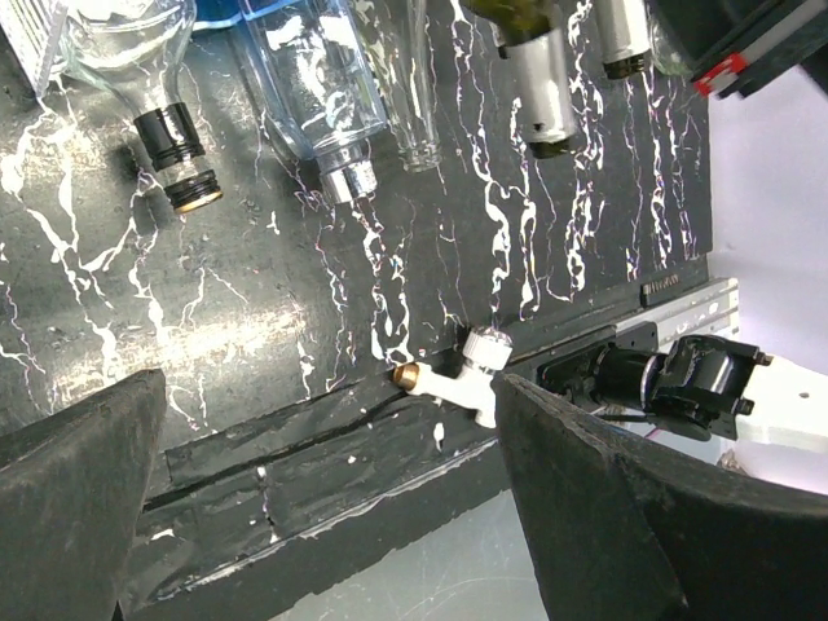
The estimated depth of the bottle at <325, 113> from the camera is 325 mm.
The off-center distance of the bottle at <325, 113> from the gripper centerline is 4 mm left.
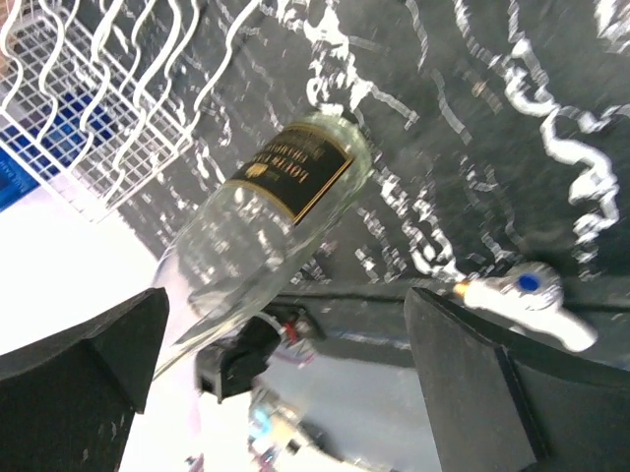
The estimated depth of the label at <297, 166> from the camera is 291 mm.
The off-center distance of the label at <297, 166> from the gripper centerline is 8 mm right.
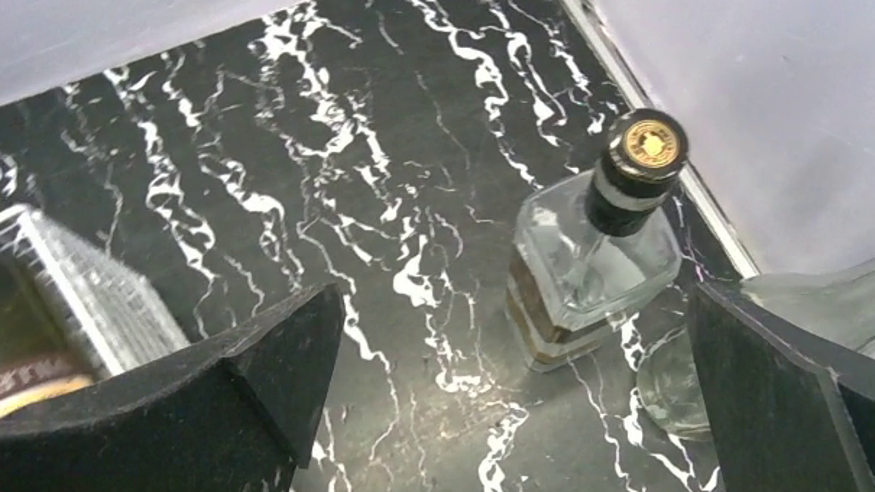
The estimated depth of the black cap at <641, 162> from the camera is 216 mm.
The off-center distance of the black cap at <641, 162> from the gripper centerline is 44 mm right.
